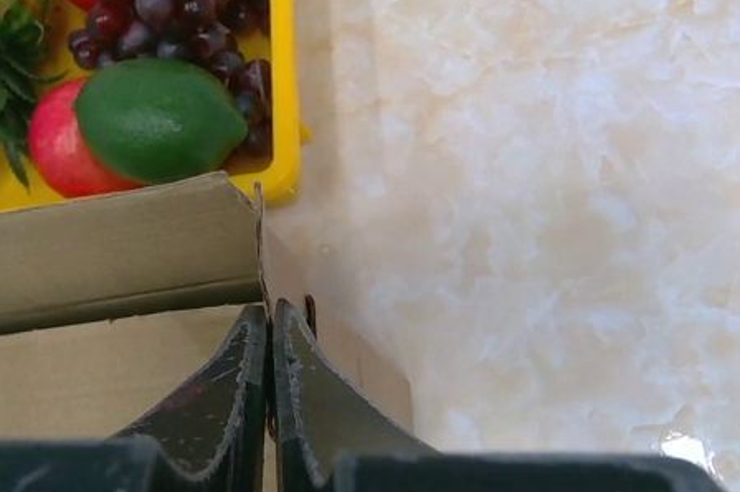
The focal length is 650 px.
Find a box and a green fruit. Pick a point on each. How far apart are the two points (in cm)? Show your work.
Box: pixel (48, 321), depth ≈ 20.8 cm
Green fruit: pixel (159, 119), depth ≈ 30.5 cm
Offset in the image plane ≈ 8.3 cm
Depth offset = 30.5 − 20.8 = 9.7 cm
Total distance = √(offset in the image plane² + depth offset²) = √(8.3² + 9.7²) = 12.8 cm
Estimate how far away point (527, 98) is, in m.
0.36
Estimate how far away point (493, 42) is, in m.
0.38
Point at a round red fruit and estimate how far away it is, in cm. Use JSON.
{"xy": [63, 159], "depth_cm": 35.9}
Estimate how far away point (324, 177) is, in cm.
38.8
